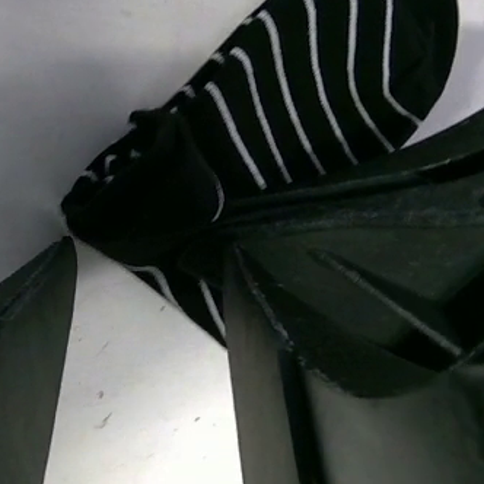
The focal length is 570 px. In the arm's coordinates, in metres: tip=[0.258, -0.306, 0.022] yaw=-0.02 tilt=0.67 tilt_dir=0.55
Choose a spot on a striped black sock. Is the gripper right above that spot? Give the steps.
Striped black sock: pixel (333, 73)
Spot straight below the gripper: (140, 248)
Offset right in the image ≈ 0.065 m
Offset up in the image ≈ 0.036 m
Image right, in the arm's axes = (cos(yaw), sin(yaw)) = (cos(-0.02), sin(-0.02)) = (1.000, -0.020)
Image up, in the arm's axes = (-sin(yaw), cos(yaw)) = (0.020, 1.000)
Move = offset right × image right + offset up × image up = 0.065 × (1.000, -0.020) + 0.036 × (0.020, 1.000) = (0.066, 0.035) m
Goal = tip + move = (0.258, -0.306) + (0.066, 0.035) = (0.324, -0.271) m
Distance to move = √(0.066² + 0.035²) = 0.075 m
Lined up (within 0.02 m)? 0.075 ≥ 0.02, so no
